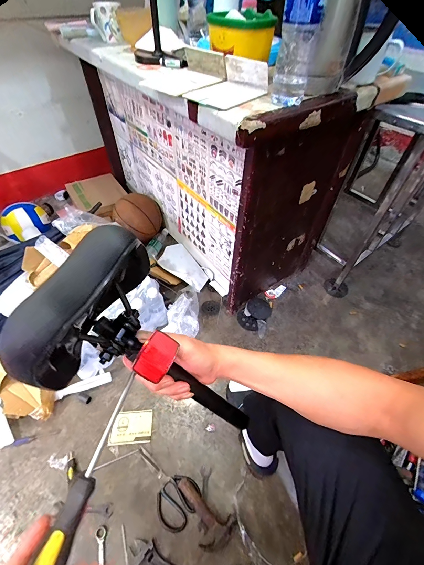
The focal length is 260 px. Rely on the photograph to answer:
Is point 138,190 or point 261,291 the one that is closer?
point 261,291

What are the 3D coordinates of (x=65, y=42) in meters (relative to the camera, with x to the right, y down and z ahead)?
(-0.517, -0.850, 0.918)

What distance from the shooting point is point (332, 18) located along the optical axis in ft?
1.55

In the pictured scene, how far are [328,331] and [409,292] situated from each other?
0.53m

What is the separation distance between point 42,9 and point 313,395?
1643 mm

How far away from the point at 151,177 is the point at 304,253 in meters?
0.79

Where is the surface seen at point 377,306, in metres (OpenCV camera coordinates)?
(0.738, 0.109, 1.159)

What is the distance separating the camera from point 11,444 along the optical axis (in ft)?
2.59

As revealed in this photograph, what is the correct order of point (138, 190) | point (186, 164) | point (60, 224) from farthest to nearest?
point (138, 190)
point (60, 224)
point (186, 164)

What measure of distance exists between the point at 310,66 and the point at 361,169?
1.89 m

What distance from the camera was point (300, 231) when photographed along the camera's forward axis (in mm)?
1042

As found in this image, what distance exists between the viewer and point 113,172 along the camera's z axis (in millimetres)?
1504

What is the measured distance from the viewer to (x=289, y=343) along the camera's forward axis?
103.1 centimetres

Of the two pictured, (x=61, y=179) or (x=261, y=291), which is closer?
(x=261, y=291)

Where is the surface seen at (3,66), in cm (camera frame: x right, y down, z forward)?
(-89.1, -92.1, 110.6)

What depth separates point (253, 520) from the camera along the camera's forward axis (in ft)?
2.28

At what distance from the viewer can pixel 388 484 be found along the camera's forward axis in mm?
358

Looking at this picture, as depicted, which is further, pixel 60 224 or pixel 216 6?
pixel 60 224

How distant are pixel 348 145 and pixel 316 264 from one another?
2.199 feet

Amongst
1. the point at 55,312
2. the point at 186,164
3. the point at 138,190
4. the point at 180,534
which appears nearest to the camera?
the point at 55,312

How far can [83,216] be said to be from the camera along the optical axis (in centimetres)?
110.1

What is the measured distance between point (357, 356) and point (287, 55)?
38.97 inches

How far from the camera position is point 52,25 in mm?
927
